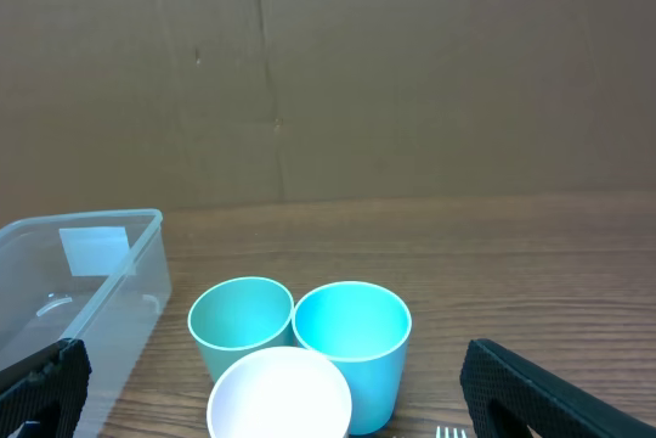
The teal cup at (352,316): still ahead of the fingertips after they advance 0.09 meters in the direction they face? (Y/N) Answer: Y
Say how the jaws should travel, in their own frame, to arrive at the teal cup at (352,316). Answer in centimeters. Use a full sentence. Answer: The hand-frame displacement from the fingertips to the teal cup at (352,316) is 6.1 centimeters right, 11.9 centimeters down and 16.6 centimeters forward.
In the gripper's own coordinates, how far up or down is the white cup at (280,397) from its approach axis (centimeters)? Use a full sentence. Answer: In the gripper's frame, the vertical correction needed to align with the white cup at (280,397) is 11.4 centimeters down.
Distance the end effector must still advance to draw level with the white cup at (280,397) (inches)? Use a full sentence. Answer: Ignoring sideways offset, the white cup at (280,397) is ahead of the fingertips along the approach axis by 3.5 inches.
